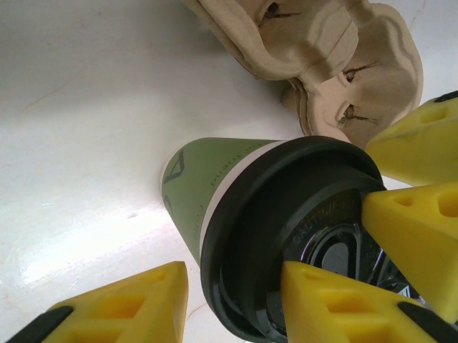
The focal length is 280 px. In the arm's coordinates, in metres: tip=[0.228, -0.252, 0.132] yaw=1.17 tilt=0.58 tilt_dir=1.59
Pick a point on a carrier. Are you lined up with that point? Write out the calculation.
Carrier: pixel (336, 51)
Spot straight below the gripper: (234, 275)
Gap right in the image ≈ 0.109 m
Gap up in the image ≈ 0.087 m
Image right, in the arm's axes = (cos(yaw), sin(yaw)) = (cos(1.17), sin(1.17)) = (0.390, 0.921)
Image up, in the arm's axes = (-sin(yaw), cos(yaw)) = (-0.921, 0.390)
Move = gap right × image right + gap up × image up = 0.109 × (0.390, 0.921) + 0.087 × (-0.921, 0.390) = (-0.038, 0.134) m
Goal = tip + move = (0.228, -0.252) + (-0.038, 0.134) = (0.190, -0.118) m
Distance to move = √((-0.038)² + 0.134²) = 0.139 m
Lined up (within 0.02 m)? 0.139 ≥ 0.02, so no
